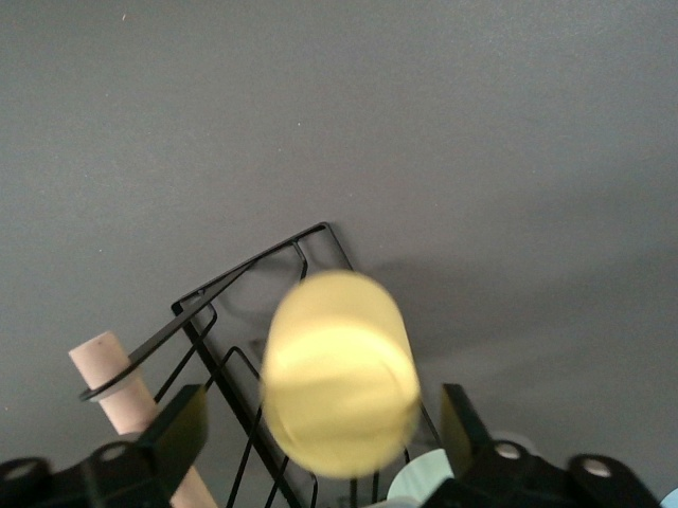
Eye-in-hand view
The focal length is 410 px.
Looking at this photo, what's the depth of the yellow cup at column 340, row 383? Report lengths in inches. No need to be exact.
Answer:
6
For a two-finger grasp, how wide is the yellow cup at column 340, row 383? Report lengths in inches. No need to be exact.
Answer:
2
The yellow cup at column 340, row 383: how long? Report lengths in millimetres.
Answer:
96
